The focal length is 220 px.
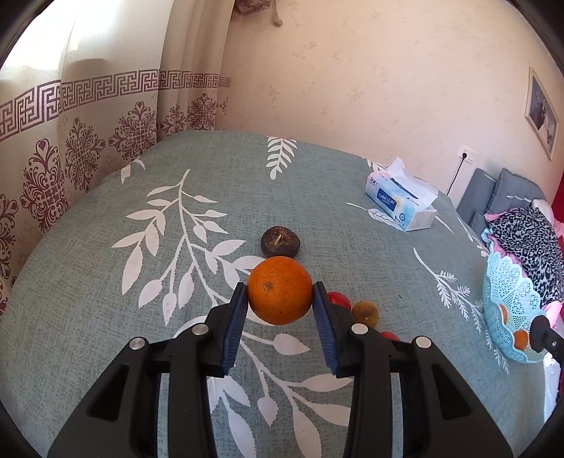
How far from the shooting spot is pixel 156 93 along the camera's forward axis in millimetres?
340

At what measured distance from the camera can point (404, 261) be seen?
10.17 inches

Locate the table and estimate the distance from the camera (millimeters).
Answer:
(106,282), 142 millimeters

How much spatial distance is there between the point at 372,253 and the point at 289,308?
7.50 inches

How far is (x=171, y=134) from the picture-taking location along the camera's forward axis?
0.459 metres

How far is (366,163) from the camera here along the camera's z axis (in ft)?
1.533

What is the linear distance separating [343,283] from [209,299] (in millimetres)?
133

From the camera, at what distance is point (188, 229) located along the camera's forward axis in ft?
0.729

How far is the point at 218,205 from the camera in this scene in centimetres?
26.6

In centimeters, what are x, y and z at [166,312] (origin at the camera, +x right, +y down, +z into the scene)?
(-9.0, 6.4, 14.8)

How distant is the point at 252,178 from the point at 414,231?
287 mm

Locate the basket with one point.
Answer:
[508, 310]

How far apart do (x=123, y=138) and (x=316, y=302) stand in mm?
473

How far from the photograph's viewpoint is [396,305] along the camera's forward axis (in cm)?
20.0

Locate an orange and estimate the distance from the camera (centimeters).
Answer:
(279, 290), 10.6 centimeters

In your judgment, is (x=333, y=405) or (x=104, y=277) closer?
(x=333, y=405)

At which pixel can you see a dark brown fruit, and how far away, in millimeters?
(280, 241), 216 millimeters

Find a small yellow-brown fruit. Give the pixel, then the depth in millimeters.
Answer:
(366, 313), 167 millimeters

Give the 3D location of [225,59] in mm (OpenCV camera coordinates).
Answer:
(-242, -775, 721)

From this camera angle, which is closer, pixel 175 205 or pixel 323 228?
pixel 175 205

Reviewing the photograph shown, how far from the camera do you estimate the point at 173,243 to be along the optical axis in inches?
7.97

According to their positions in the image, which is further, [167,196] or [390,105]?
[390,105]
